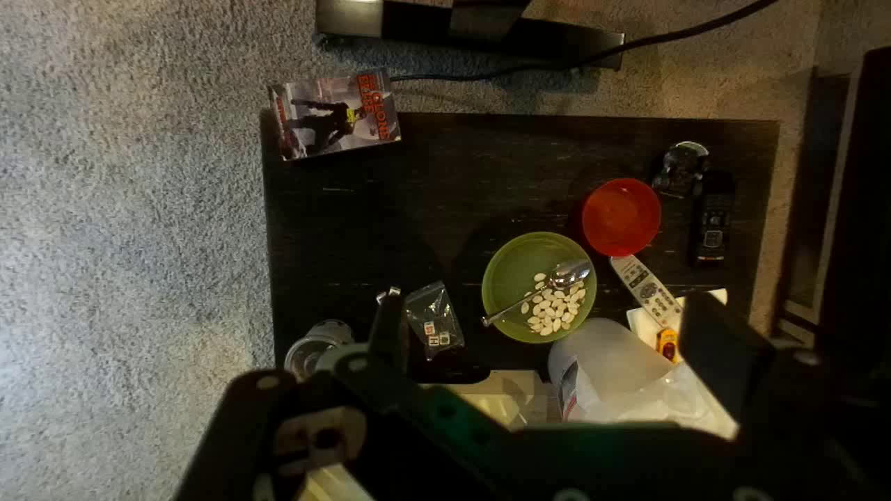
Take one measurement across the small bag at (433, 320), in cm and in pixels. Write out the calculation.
Actual size ≈ 11.1 cm
Endpoints: (420, 289), (446, 349)
Size in the image = √((446 - 420)² + (349 - 289)²) = 65 px
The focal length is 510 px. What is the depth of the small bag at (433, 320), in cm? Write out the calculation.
Distance = focal length × actual size / size in the image = 510 × 11.1 / 65 = 87.1 cm
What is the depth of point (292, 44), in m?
1.160
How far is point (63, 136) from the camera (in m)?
1.169
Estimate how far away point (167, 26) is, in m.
1.134
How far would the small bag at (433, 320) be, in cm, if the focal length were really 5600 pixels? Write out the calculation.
Distance = focal length × actual size / size in the image = 5600 × 11.1 / 65 = 956.3 cm
